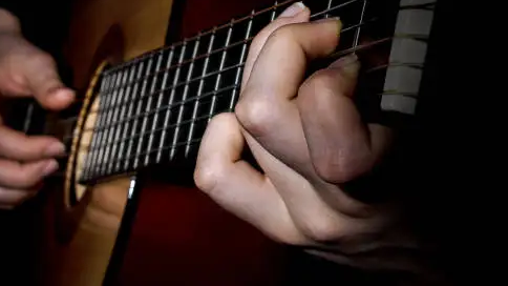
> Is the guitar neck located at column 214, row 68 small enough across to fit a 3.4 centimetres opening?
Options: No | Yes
No
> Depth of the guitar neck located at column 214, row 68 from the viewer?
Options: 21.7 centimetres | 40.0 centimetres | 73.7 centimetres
73.7 centimetres
